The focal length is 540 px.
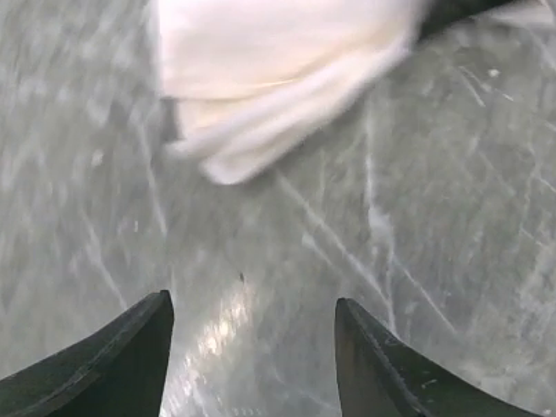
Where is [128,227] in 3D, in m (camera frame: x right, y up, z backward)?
(-0.093, -0.012, -0.335)

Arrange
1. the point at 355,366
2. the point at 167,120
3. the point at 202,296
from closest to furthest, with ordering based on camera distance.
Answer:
the point at 355,366 → the point at 202,296 → the point at 167,120

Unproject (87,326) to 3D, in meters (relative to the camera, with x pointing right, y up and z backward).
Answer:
(-0.116, -0.072, -0.324)

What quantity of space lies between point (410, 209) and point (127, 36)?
214 millimetres

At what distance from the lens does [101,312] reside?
32.5 centimetres

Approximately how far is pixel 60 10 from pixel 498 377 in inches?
14.29

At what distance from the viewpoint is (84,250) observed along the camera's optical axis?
1.093 feet

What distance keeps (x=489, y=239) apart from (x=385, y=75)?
4.78 inches

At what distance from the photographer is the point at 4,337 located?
0.32 m

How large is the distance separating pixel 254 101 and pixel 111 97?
0.10 metres

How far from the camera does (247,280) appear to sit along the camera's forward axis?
327 mm

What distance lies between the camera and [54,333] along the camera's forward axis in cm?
32.4

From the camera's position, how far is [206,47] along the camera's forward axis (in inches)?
12.20

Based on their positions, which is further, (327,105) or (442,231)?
(442,231)

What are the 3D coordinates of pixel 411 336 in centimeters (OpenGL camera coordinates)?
(8.0, -7.6, -31.8)

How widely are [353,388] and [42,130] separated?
0.986 ft

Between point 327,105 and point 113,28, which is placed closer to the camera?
point 327,105

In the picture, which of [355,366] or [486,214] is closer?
[355,366]

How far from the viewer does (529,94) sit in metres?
0.34

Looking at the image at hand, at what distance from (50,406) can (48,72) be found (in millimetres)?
329

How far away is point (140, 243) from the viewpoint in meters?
0.33

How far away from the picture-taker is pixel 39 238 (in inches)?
13.20

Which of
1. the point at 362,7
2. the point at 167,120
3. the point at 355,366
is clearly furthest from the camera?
the point at 167,120
